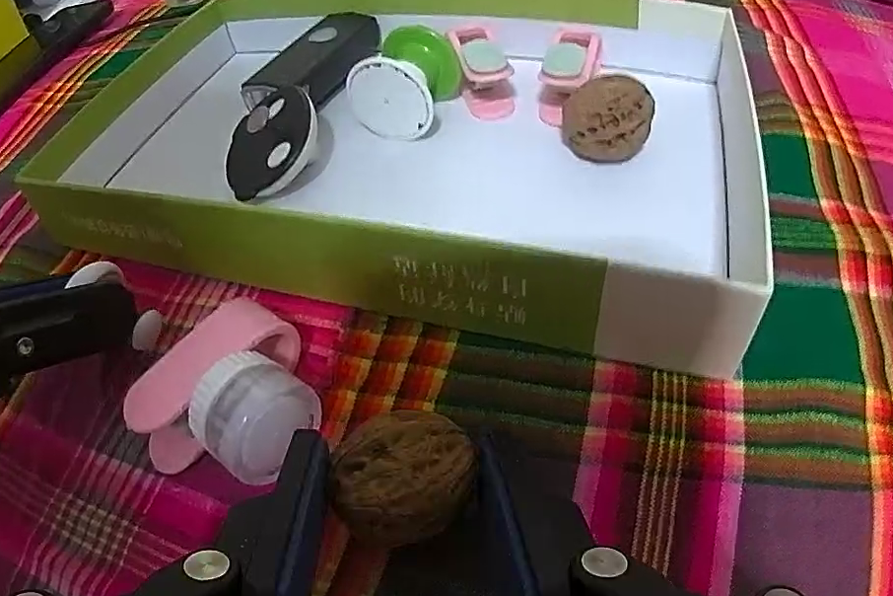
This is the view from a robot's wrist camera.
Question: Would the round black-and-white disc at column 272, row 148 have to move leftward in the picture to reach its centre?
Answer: No

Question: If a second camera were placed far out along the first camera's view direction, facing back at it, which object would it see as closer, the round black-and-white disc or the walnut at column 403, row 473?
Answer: The round black-and-white disc

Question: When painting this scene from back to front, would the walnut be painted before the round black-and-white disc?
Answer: No

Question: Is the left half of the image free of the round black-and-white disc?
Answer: No

